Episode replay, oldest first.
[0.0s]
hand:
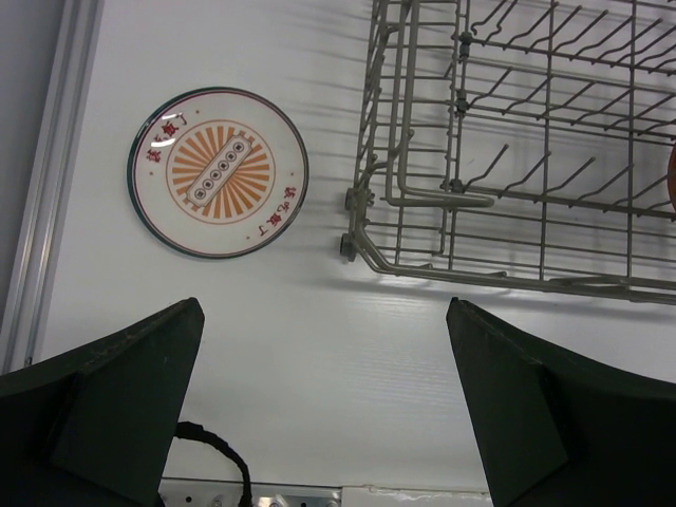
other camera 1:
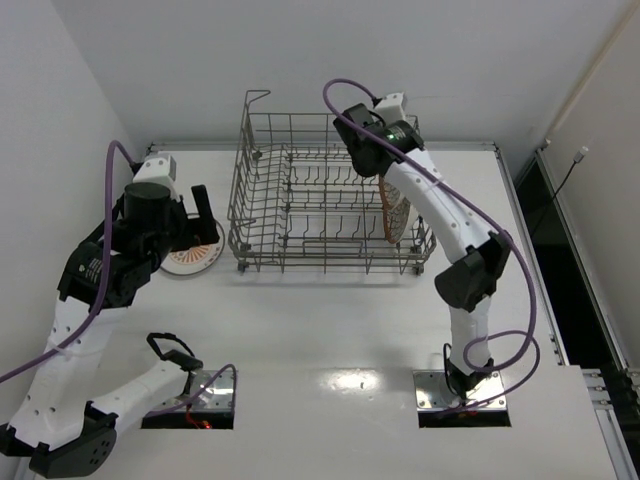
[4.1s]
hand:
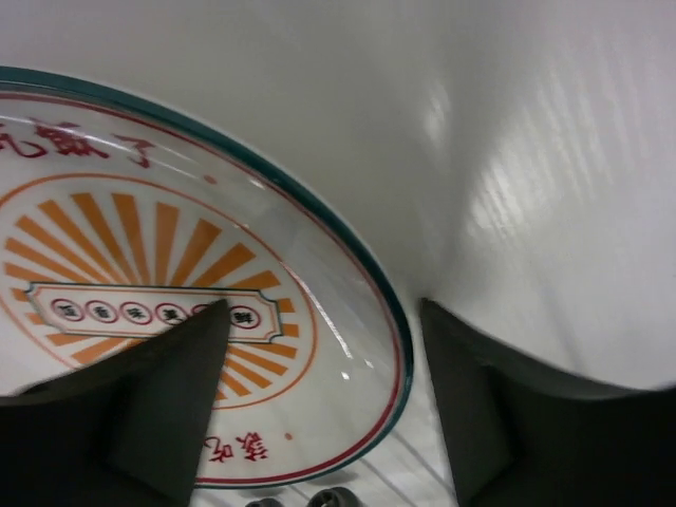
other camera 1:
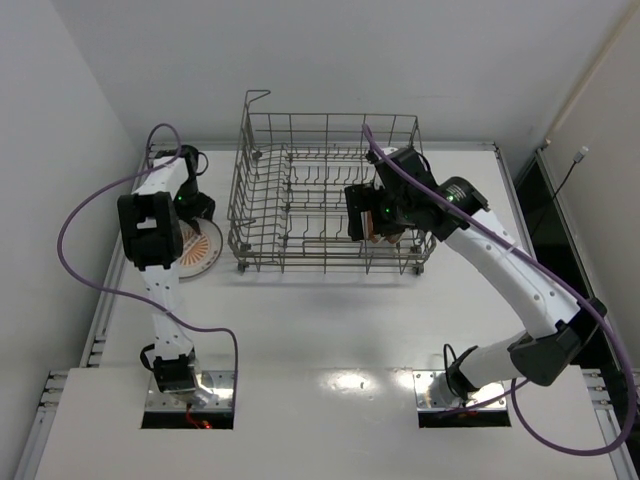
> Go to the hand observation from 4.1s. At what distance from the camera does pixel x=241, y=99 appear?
10.7 centimetres
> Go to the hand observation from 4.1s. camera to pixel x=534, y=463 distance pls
6.0 centimetres
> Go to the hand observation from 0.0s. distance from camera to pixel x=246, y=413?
45.0 centimetres
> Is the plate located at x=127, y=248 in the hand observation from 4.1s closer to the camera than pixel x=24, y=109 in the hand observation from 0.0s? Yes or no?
yes
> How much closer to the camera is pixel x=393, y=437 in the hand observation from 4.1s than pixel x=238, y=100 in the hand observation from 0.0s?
25.9 centimetres
